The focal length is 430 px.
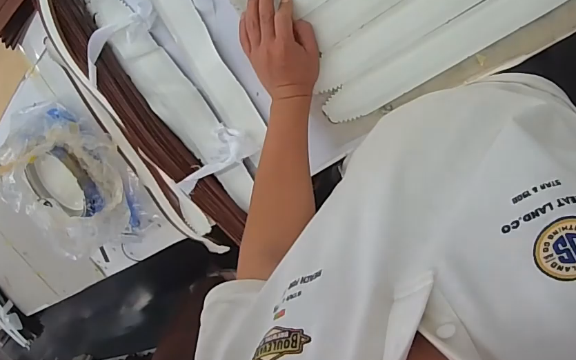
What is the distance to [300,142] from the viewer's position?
1.787 ft

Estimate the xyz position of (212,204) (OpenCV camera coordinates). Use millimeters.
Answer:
(-122, 41, 681)

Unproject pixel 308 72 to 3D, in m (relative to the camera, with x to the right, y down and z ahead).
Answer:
(0.026, -0.138, 0.540)

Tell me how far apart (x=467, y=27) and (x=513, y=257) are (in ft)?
1.19

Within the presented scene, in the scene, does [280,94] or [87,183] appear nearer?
[280,94]

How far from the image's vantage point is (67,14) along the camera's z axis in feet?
1.78

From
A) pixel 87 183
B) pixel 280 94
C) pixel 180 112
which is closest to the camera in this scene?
pixel 280 94

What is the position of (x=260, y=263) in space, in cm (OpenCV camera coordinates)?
(-3.0, 8.9, 44.9)

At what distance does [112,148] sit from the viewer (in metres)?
0.69

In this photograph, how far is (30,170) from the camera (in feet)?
2.48

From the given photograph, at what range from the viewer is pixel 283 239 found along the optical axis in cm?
46.8

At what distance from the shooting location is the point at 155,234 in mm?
846

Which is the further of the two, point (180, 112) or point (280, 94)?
point (180, 112)

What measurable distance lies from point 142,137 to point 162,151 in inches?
1.55

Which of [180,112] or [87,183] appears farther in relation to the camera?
[87,183]

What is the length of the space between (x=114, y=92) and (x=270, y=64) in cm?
25.4

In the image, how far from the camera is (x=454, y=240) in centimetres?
24.5

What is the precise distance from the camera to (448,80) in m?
0.52

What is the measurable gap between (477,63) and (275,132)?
27.7cm

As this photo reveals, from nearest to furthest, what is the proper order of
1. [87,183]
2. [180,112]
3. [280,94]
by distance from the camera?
[280,94], [180,112], [87,183]

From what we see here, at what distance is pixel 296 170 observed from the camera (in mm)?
520

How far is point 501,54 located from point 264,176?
0.34m

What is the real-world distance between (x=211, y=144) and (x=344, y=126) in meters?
0.20
